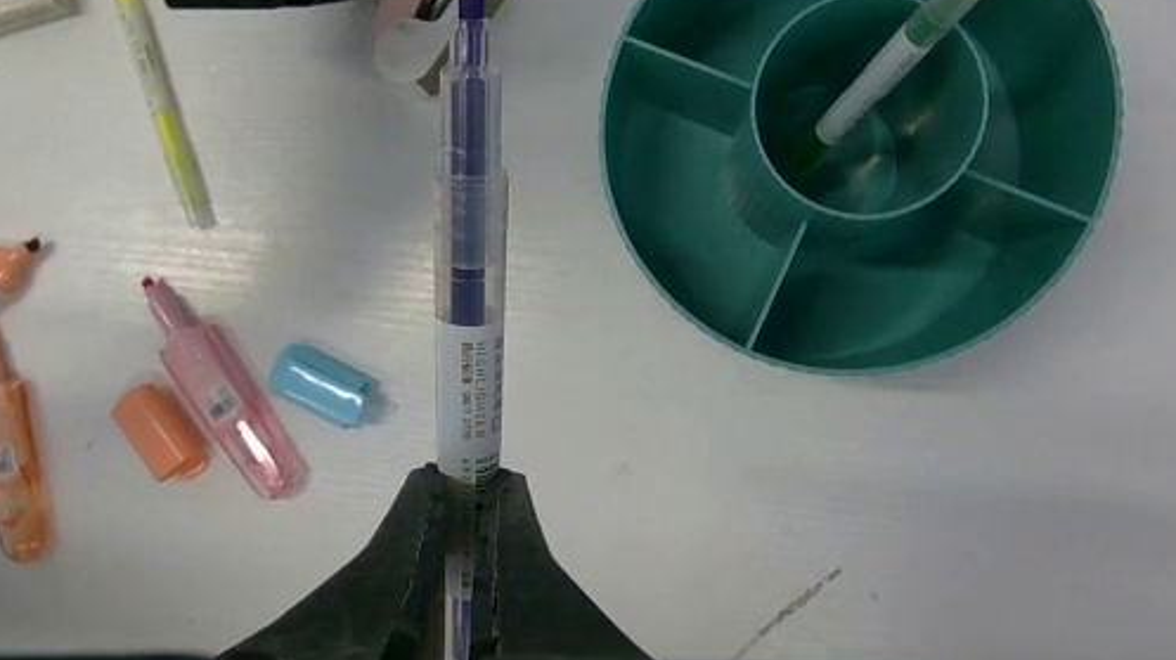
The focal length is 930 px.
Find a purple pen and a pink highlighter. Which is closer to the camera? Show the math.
Purple pen: pixel (469, 263), depth ≈ 12.7 cm
Pink highlighter: pixel (230, 400), depth ≈ 39.8 cm
Comparison: 12.7 < 39.8
Closer to the camera: purple pen
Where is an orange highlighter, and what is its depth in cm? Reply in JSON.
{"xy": [8, 448], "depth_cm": 41.7}
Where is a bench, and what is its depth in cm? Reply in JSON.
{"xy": [864, 500], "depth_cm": 36.6}
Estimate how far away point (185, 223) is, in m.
0.411
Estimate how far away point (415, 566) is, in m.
0.100
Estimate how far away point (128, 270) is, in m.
0.417
